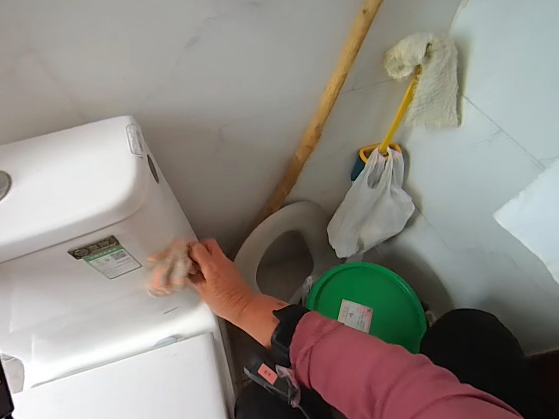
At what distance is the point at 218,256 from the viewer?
0.472 m

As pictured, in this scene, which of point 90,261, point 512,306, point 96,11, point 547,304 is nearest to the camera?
point 96,11

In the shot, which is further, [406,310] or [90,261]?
[406,310]

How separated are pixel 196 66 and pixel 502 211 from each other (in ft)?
1.474

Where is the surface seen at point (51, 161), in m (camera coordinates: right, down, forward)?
(-0.273, -0.058, 0.370)

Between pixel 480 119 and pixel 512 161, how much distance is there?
0.298ft

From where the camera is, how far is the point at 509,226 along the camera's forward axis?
0.404 metres

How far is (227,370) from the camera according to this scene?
0.538m

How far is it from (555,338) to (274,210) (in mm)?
589

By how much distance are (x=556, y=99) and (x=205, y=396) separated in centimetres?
66.4

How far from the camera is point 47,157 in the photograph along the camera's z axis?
0.374 metres

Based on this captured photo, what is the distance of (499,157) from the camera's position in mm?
528

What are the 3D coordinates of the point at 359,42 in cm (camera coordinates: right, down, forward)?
(11.6, -24.1, 44.5)

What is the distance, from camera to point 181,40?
0.381 meters

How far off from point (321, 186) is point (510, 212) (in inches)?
18.65

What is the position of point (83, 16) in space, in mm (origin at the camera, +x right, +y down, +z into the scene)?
(-210, -206, 330)

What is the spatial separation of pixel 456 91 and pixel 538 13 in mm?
135

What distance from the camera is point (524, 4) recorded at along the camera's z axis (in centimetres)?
45.9

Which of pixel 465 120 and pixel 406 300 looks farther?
pixel 406 300

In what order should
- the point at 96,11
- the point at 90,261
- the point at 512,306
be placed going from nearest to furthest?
1. the point at 96,11
2. the point at 90,261
3. the point at 512,306

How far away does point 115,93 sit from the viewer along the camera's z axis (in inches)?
15.99

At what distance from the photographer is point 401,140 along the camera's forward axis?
2.479 feet

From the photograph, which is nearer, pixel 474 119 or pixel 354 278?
pixel 474 119
